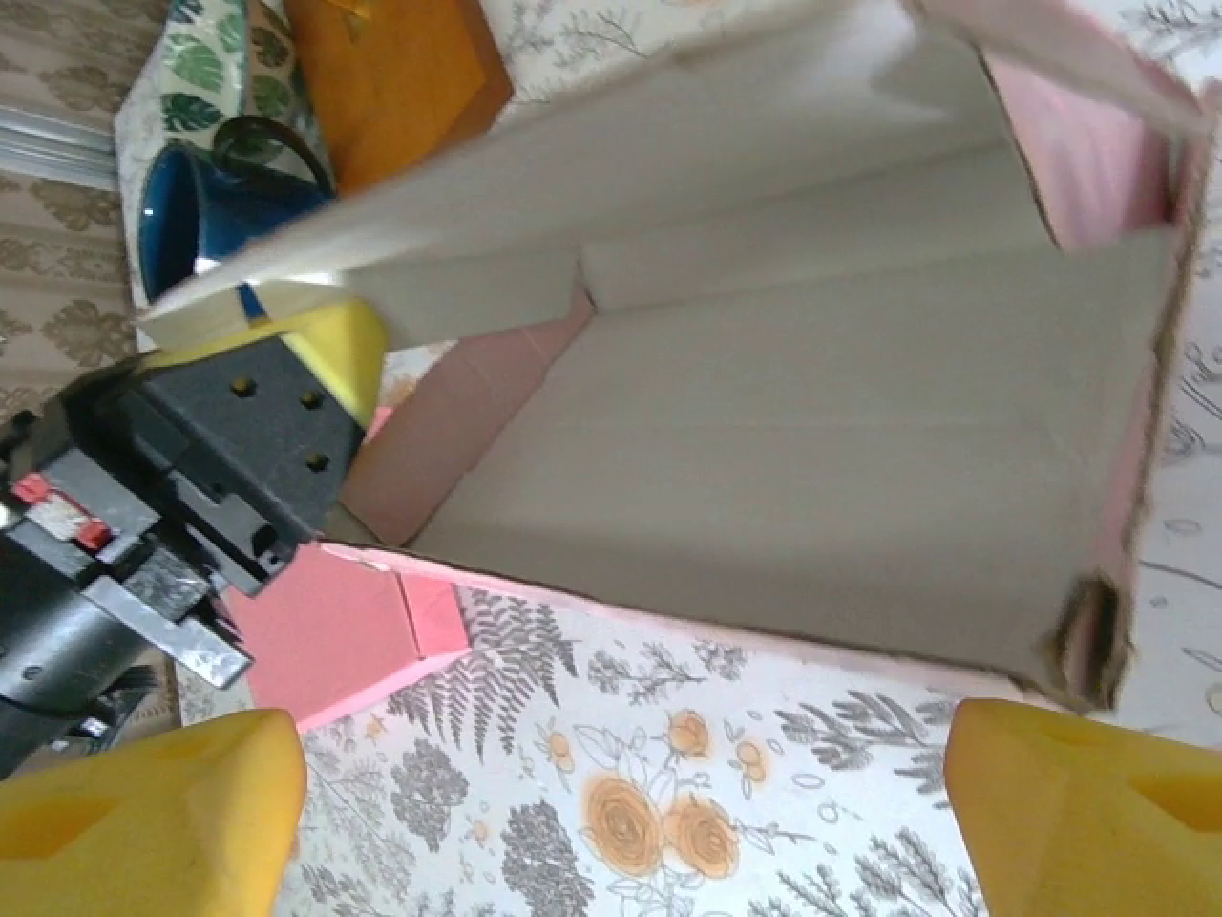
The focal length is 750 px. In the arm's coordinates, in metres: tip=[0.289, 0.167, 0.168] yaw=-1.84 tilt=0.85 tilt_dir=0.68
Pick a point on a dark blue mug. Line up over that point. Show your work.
Dark blue mug: pixel (210, 201)
Spot straight below the gripper: (996, 582)
Error right in the image ≈ -0.316 m
Error up in the image ≈ 0.165 m
Image right, in the arm's axes = (cos(yaw), sin(yaw)) = (cos(-1.84), sin(-1.84)) = (-0.266, -0.964)
Image up, in the arm's axes = (-sin(yaw), cos(yaw)) = (0.964, -0.266)
Move = error right * image right + error up * image up = -0.316 * (-0.266, -0.964) + 0.165 * (0.964, -0.266) = (0.243, 0.261) m
Target = tip + move = (0.289, 0.167) + (0.243, 0.261) = (0.532, 0.428) m
Distance to move = sqrt(0.243^2 + 0.261^2) = 0.357 m
Lined up before the move (within 0.02 m)? 0.357 >= 0.02, so no
